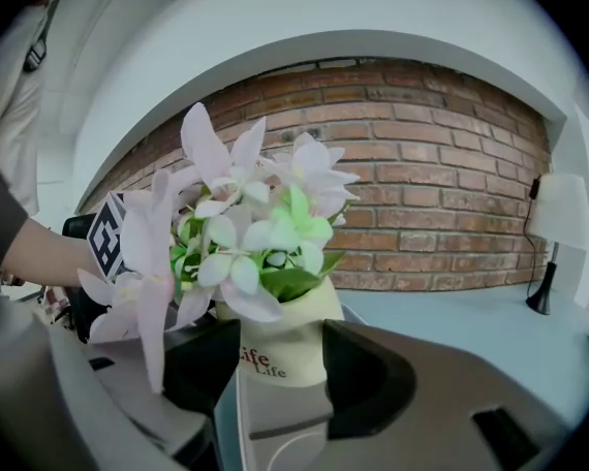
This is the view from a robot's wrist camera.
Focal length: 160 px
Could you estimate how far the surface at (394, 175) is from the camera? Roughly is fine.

14 in

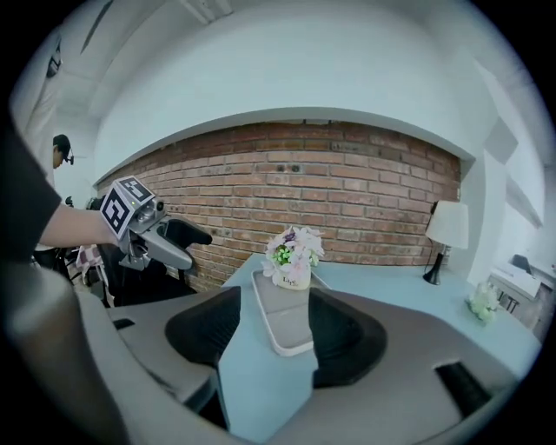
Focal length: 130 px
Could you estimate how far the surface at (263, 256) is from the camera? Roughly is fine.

26 in

